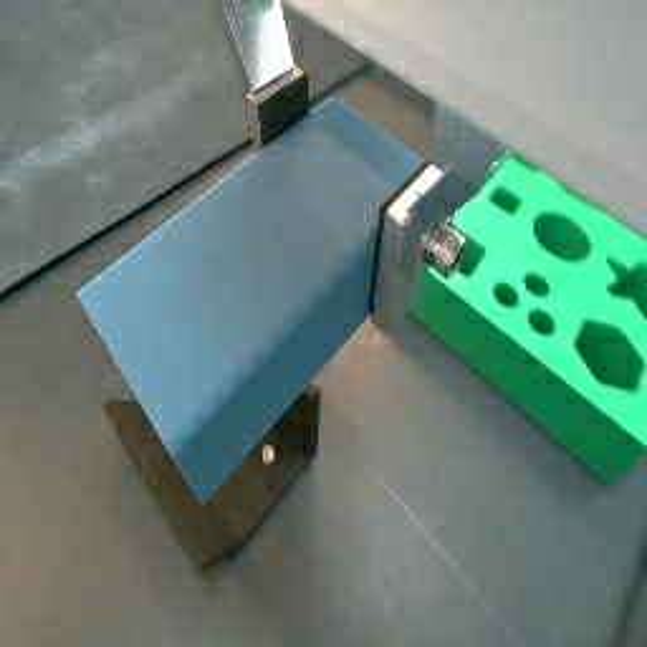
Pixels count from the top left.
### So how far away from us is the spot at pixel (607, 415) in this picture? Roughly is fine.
About 28 cm.

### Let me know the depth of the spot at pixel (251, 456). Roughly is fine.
About 30 cm.

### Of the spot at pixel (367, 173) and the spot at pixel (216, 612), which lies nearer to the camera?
The spot at pixel (367, 173).

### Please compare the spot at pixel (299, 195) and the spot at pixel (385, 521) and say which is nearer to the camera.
The spot at pixel (299, 195).

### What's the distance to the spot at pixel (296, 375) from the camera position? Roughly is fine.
About 11 cm.

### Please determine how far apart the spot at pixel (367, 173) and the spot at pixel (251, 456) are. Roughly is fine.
About 22 cm.

